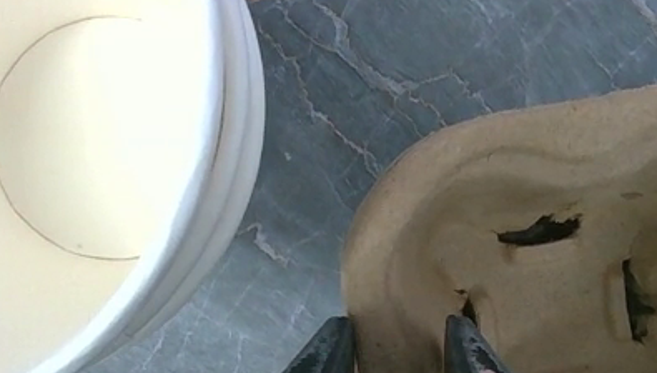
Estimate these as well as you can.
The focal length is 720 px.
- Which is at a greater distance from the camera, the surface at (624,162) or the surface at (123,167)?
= surface at (123,167)
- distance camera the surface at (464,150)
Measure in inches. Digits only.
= 5.5
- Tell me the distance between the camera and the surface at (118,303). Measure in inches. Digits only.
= 3.2
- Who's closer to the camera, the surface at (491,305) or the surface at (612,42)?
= surface at (491,305)
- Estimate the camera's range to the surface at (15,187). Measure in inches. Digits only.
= 7.4
